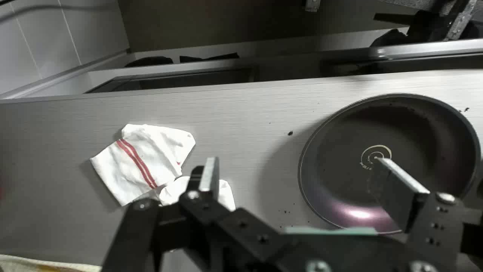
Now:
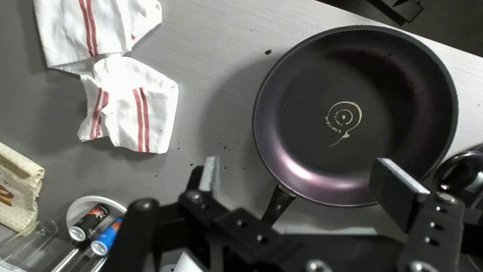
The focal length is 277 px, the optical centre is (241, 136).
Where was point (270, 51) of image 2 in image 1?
[292, 132]
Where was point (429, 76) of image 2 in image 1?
[438, 110]
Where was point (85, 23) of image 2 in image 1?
[137, 166]
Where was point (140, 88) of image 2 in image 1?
hidden
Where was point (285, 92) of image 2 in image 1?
[318, 157]
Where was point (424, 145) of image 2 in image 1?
[457, 158]
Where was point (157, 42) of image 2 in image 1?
[198, 158]
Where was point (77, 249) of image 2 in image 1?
out of view
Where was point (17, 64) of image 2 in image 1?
[96, 209]
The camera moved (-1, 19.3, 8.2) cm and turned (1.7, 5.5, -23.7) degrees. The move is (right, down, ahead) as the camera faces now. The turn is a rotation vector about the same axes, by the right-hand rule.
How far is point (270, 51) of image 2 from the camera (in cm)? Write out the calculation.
Match in image 1: (292, 132)
Lens distortion: small
With the camera's turn undone = (292, 132) rotated by (-1.7, -5.5, 23.7) degrees = (261, 155)
Shift in y = 155 - 51 = 104 px
Pixels from centre = 155 - 136 = 19 px
Depth = (focal length * move down - pixels from centre * move ahead) / shift = (277 * 19.3 - 19 * 8.2) / 104 = (5346.1 - 155.8) / 104 = 5190.3 / 104 = 49.9 cm
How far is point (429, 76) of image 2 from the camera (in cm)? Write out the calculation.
Match in image 1: (438, 110)
Lens distortion: small
With the camera's turn undone = (438, 110) rotated by (-1.7, -5.5, 23.7) degrees = (394, 191)
Shift in y = 191 - 76 = 115 px
Pixels from centre = 191 - 136 = 55 px
Depth = (focal length * move down - pixels from centre * move ahead) / shift = (277 * 19.3 - 55 * 8.2) / 115 = (5346.1 - 451) / 115 = 4895.1 / 115 = 42.6 cm
